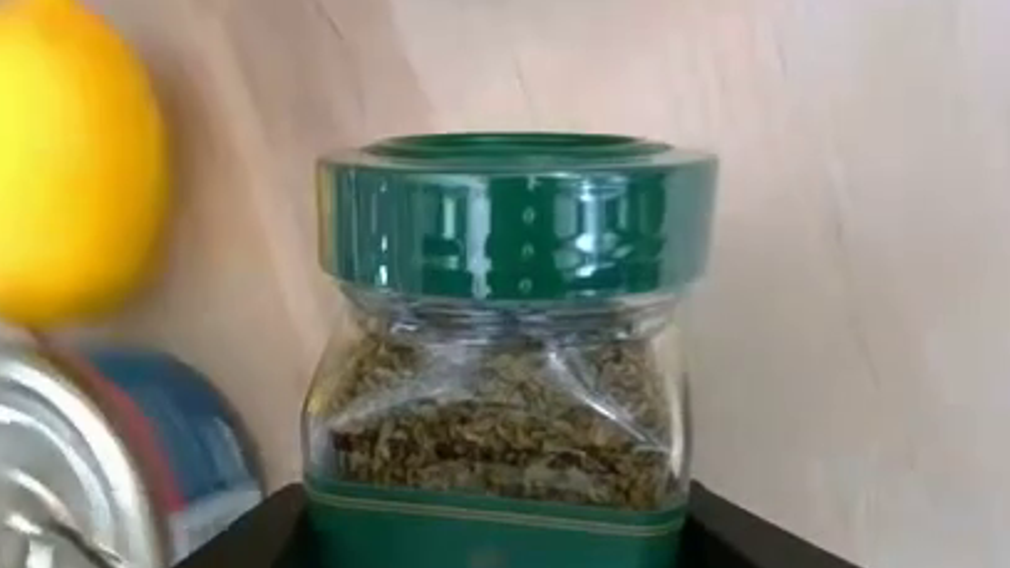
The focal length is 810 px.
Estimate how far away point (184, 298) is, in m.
0.19
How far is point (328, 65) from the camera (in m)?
0.17
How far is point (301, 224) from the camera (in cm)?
17.7
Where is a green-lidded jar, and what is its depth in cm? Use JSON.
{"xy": [500, 507], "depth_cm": 8.4}
